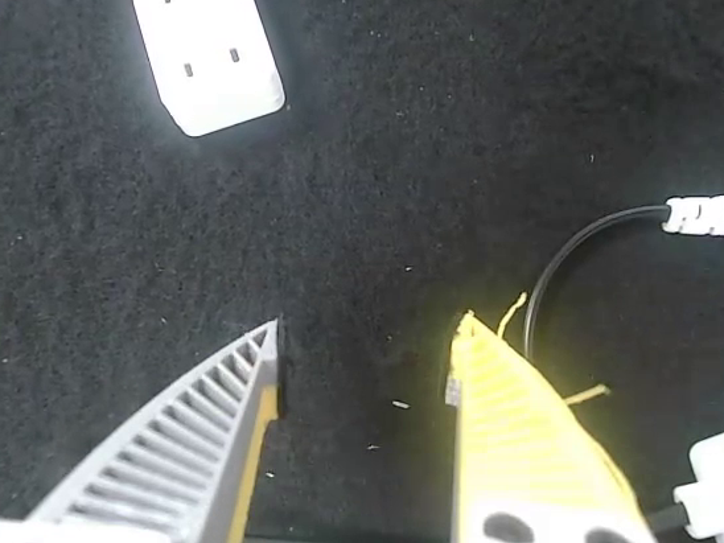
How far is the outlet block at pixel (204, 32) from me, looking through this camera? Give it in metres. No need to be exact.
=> 0.15
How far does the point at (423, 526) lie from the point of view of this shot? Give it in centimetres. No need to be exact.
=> 15
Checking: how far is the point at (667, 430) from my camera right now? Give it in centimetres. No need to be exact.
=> 15
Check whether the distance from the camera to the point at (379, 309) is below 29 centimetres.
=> Yes.
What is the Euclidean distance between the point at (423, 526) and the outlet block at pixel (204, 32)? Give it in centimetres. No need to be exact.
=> 13
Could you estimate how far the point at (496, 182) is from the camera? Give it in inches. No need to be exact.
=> 7
